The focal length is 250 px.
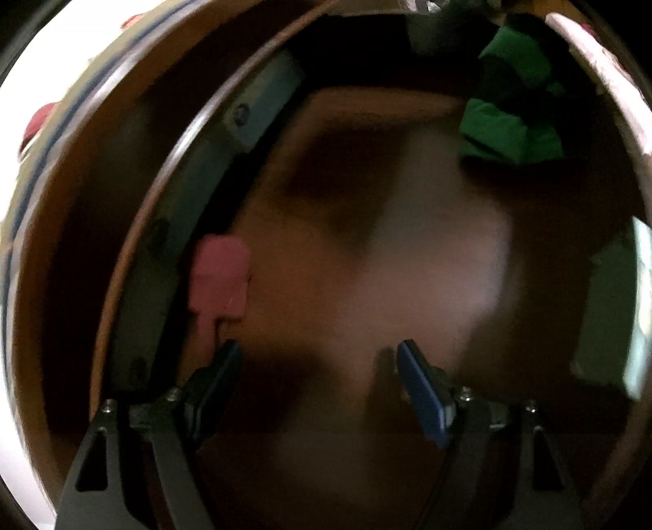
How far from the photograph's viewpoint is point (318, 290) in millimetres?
150

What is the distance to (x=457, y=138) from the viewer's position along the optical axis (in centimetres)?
14.3

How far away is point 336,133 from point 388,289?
0.13 m

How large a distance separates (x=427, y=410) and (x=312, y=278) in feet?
0.33

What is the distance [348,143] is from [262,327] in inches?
5.82

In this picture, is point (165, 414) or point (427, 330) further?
point (427, 330)

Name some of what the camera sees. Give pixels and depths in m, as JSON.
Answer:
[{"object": "drawer", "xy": [367, 253], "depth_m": 0.145}]

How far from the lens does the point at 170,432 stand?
2.01 inches

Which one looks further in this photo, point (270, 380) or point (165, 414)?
point (270, 380)

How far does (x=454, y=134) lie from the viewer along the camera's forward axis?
0.14 meters

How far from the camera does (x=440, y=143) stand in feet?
0.48

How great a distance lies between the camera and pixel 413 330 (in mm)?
126

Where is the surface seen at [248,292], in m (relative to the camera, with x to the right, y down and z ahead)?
(-0.048, 0.012, 0.165)

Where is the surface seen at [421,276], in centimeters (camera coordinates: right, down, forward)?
(5.7, 0.0, 13.2)

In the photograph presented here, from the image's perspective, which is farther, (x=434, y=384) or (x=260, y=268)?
(x=260, y=268)

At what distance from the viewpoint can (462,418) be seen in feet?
0.20

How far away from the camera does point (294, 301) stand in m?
0.15

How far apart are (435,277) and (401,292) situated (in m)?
0.02
